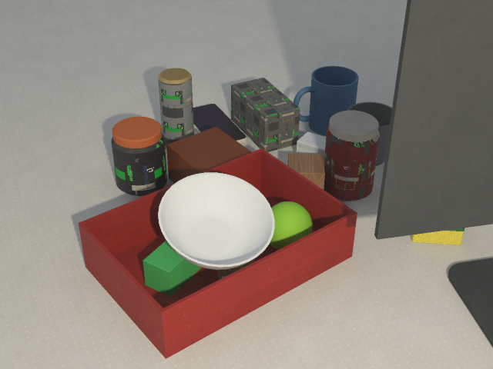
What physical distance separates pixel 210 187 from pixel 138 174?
16.0 cm

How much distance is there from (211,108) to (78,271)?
0.46m

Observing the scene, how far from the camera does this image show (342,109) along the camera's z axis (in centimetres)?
120.9

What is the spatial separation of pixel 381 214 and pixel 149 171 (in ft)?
1.39

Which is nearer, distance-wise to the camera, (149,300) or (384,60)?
(149,300)

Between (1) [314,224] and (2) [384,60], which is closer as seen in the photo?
(1) [314,224]

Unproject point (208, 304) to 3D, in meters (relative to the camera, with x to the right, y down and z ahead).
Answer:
(-0.044, 0.140, 0.829)

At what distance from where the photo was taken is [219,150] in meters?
1.08

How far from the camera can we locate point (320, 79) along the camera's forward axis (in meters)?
1.25

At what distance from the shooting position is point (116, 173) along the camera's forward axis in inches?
42.57

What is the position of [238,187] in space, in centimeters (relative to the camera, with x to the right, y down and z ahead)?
(-1.1, 0.4, 94.6)

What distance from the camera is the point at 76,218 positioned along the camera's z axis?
3.421ft

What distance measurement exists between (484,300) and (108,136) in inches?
26.49

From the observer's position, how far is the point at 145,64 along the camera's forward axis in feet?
4.82

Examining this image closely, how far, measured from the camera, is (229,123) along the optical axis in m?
1.26

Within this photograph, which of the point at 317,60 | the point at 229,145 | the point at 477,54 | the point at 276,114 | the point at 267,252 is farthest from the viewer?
the point at 317,60

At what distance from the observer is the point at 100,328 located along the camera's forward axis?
34.06 inches
